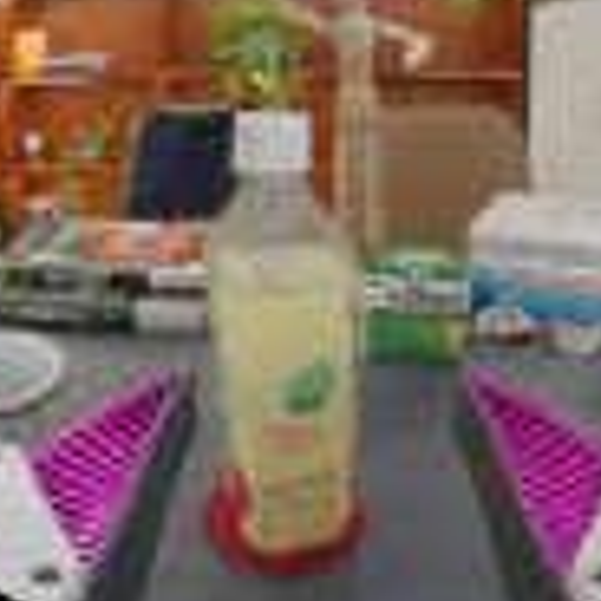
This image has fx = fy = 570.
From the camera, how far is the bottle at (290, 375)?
About 9.1 inches from the camera.
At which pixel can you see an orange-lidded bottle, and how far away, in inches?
I don't see the orange-lidded bottle anywhere in the frame.
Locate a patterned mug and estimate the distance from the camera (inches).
No patterned mug in view, so I can't say.
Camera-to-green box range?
16.8 inches from the camera.
